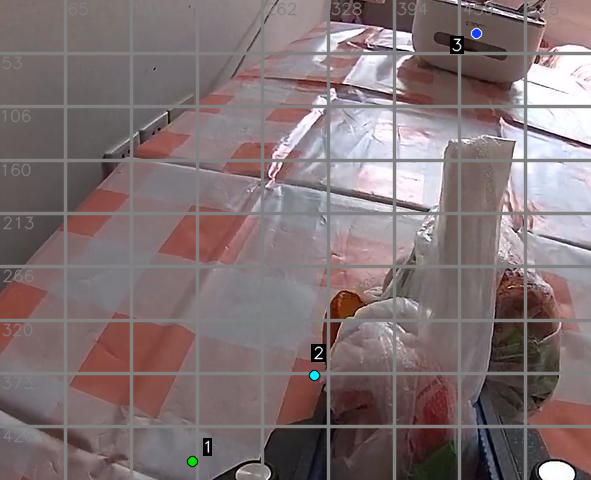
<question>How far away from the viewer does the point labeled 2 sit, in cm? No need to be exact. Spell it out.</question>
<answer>twenty-three centimetres</answer>
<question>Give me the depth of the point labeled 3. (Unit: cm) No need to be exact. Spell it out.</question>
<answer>fifty-nine centimetres</answer>
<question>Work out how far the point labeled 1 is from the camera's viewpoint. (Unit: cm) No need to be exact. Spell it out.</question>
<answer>nineteen centimetres</answer>
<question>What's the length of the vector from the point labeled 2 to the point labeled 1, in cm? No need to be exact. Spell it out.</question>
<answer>eight centimetres</answer>
